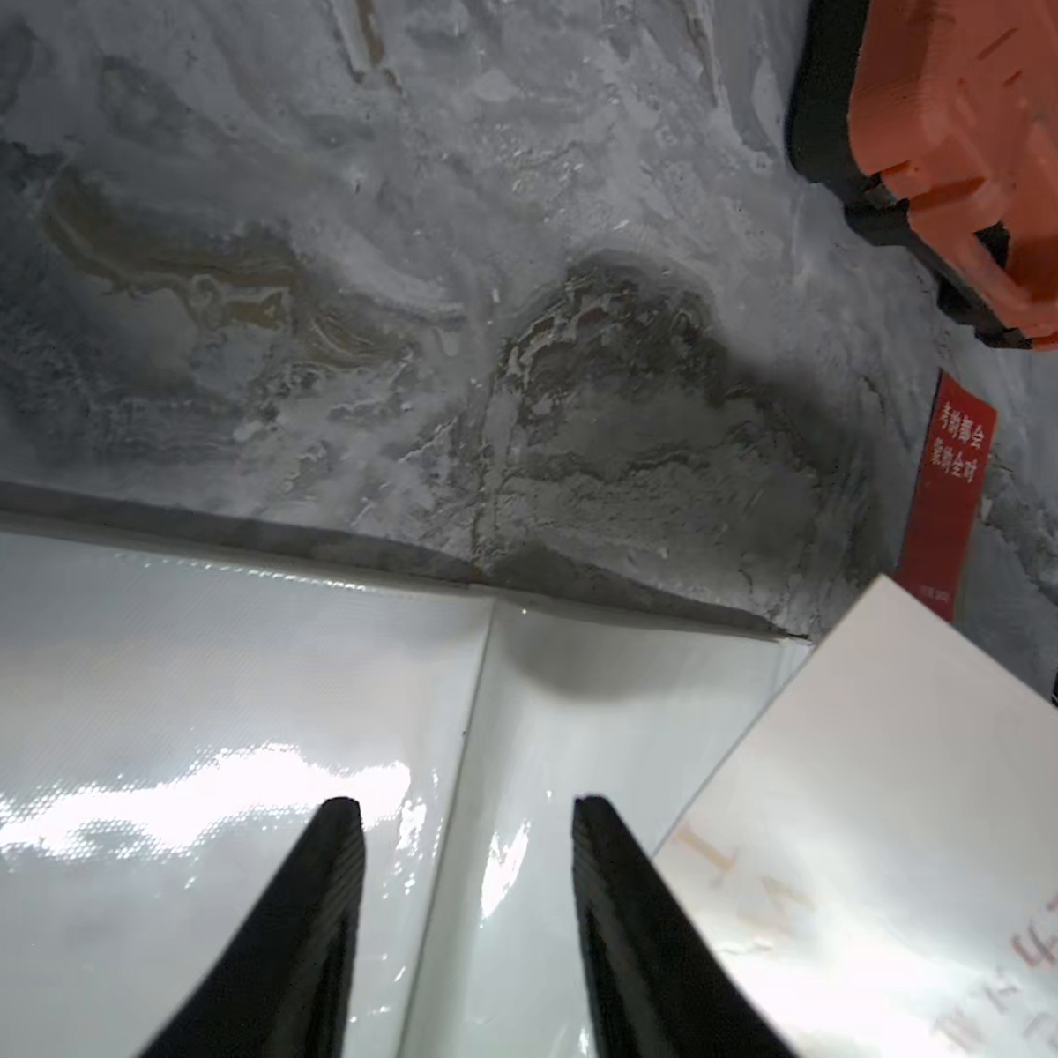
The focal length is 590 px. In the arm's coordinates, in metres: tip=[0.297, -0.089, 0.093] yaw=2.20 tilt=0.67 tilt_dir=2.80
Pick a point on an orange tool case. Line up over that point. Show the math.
Orange tool case: at (965, 119)
Going straight down, the gripper lands at: (325, 680)
Error right in the image ≈ 0.235 m
Error up in the image ≈ 0.168 m
Image right, in the arm's axes = (cos(yaw), sin(yaw)) = (cos(2.20), sin(2.20)) = (-0.589, 0.808)
Image up, in the arm's axes = (-sin(yaw), cos(yaw)) = (-0.808, -0.589)
Move = error right × image right + error up × image up = 0.235 × (-0.589, 0.808) + 0.168 × (-0.808, -0.589) = (-0.274, 0.091) m
Goal = tip + move = (0.297, -0.089) + (-0.274, 0.091) = (0.023, 0.002) m
Distance to move = √((-0.274)² + 0.091²) = 0.289 m
Already lined up (within 0.02 m)? 0.289 ≥ 0.02, so no
